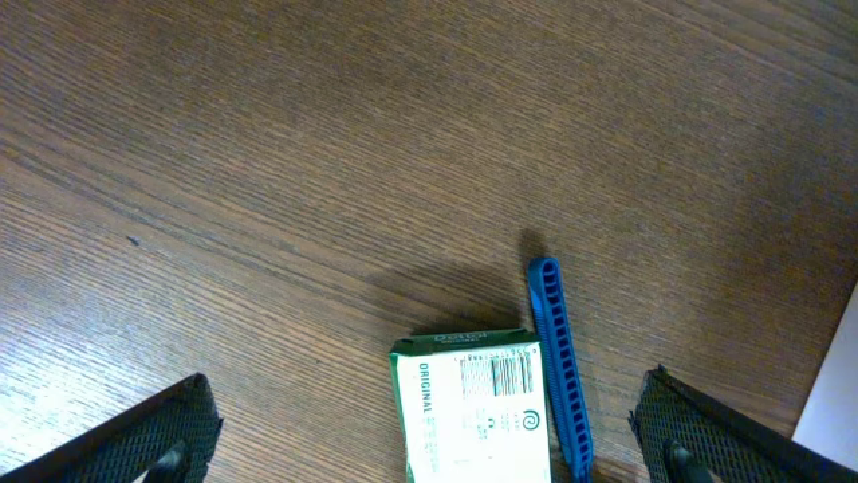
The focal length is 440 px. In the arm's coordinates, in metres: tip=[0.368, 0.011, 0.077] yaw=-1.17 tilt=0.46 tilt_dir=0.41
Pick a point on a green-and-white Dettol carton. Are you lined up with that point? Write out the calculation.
Green-and-white Dettol carton: at (469, 388)
Going straight down, the gripper lands at: (428, 323)
Offset right in the picture ~ 0.015 m
Offset up in the picture ~ -0.017 m
Picture right, in the arm's axes = (cos(yaw), sin(yaw)) = (cos(-1.17), sin(-1.17)) = (0.390, -0.921)
Picture up, in the arm's axes = (-sin(yaw), cos(yaw)) = (0.921, 0.390)
Move = offset right * picture right + offset up * picture up = 0.015 * (0.390, -0.921) + (-0.017) * (0.921, 0.390) = (-0.010, -0.020) m
Target = tip + move = (0.368, 0.011) + (-0.010, -0.020) = (0.358, -0.009) m
Length of the move = sqrt((-0.010)**2 + (-0.020)**2) = 0.022 m
Lined up (within 0.02 m)? 0.022 >= 0.02, so no
